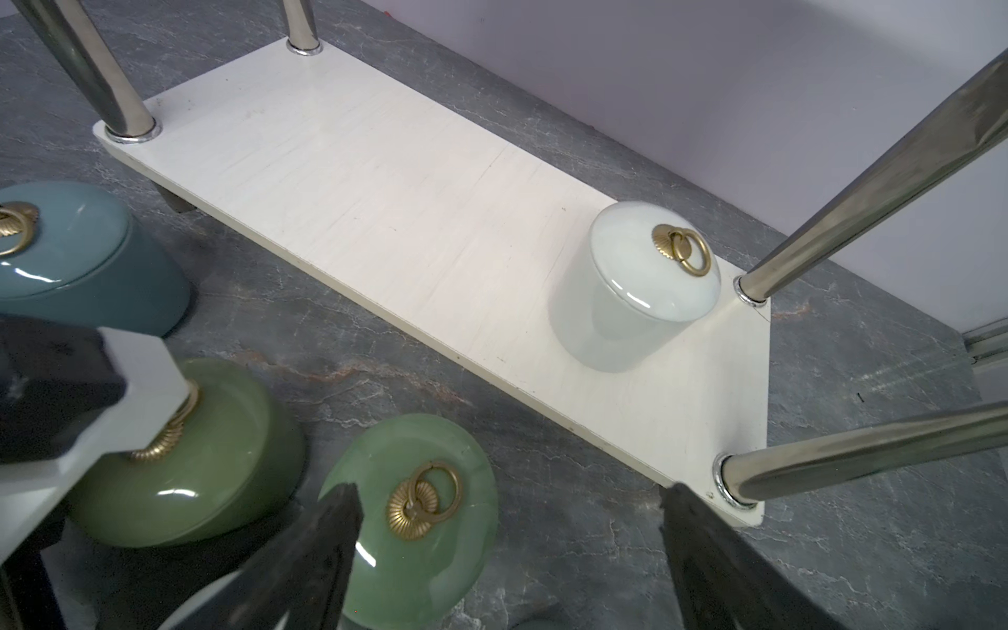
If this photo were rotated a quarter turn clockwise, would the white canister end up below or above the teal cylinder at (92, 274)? below
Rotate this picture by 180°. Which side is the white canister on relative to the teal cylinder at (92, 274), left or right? left
